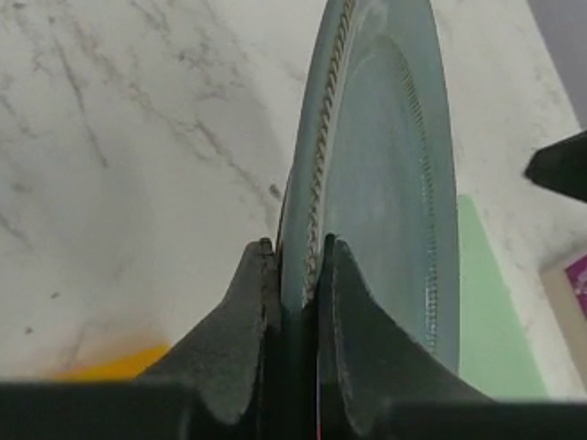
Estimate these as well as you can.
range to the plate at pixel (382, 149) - 8.2 inches
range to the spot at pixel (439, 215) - 9.9 inches
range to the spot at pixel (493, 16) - 27.0 inches
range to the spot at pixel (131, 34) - 17.7 inches
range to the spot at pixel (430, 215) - 9.7 inches
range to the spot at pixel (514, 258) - 24.2 inches
